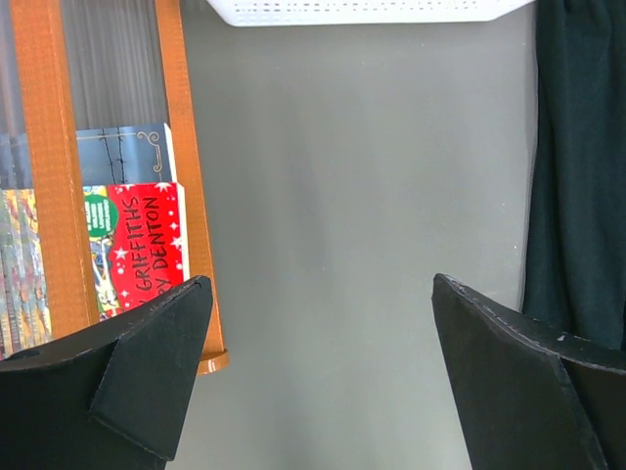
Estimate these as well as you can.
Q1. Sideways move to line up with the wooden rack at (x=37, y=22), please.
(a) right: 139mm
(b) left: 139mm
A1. b

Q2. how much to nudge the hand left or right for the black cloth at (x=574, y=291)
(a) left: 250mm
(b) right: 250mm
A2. b

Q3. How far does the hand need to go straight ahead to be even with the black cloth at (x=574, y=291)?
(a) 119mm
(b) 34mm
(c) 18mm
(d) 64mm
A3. a

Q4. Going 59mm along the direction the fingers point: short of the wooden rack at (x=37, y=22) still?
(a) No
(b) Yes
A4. b

